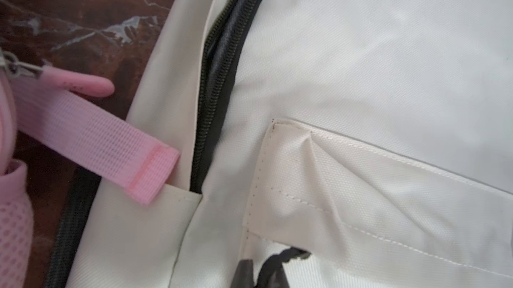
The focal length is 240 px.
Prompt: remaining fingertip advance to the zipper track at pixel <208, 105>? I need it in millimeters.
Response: 55 millimeters.

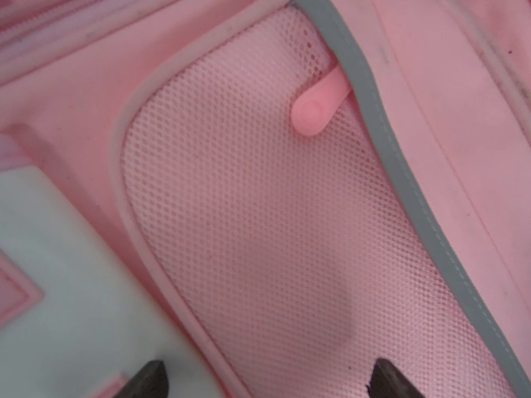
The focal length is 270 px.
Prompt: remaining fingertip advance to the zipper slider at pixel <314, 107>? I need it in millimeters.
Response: 44 millimeters.

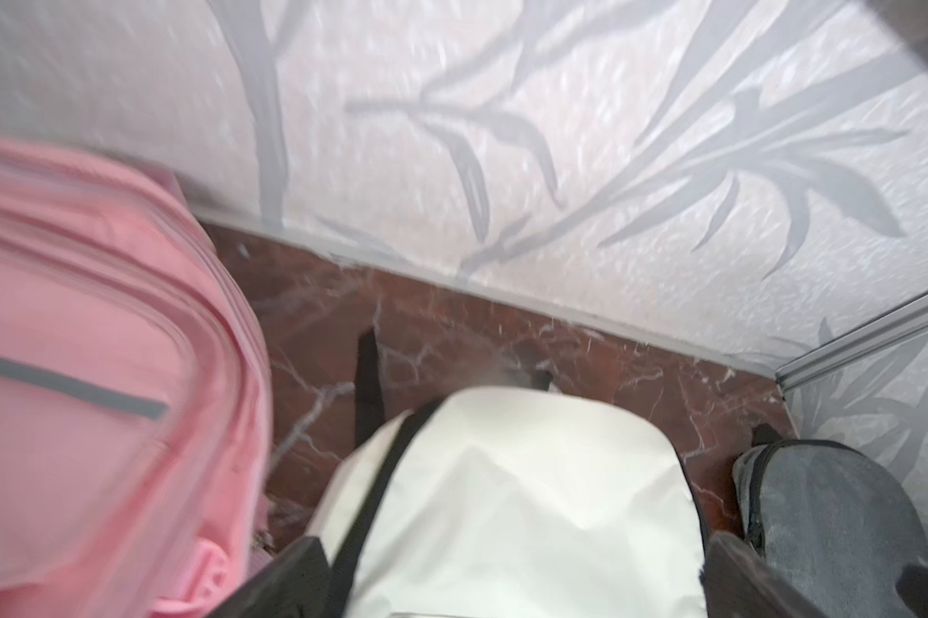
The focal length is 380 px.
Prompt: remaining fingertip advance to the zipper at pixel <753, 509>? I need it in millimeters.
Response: 235 millimeters.

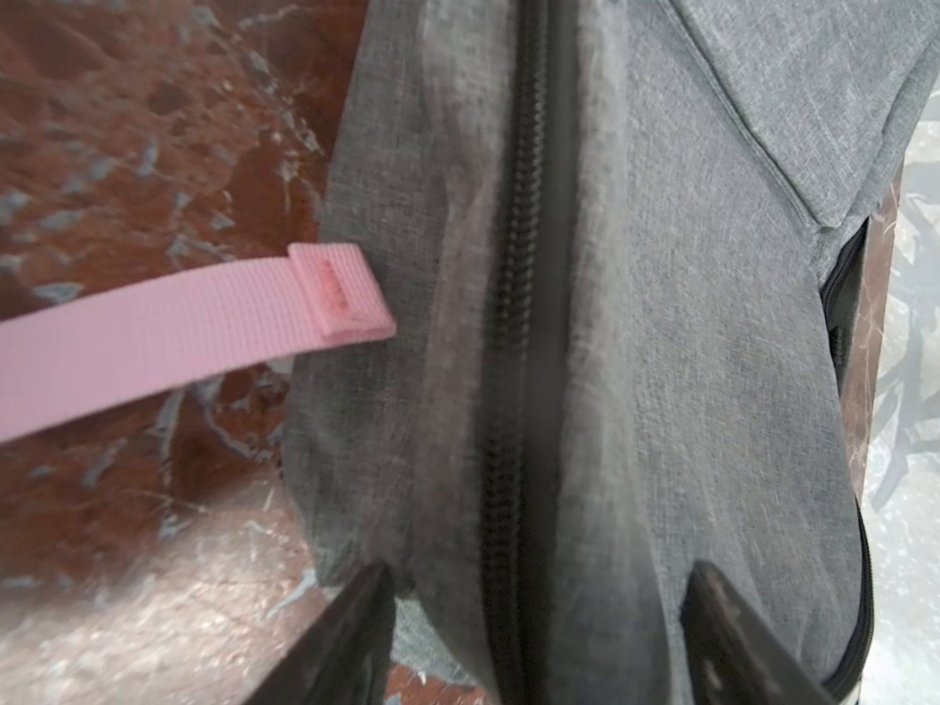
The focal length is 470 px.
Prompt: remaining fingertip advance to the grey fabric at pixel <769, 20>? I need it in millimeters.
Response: 134 millimeters.

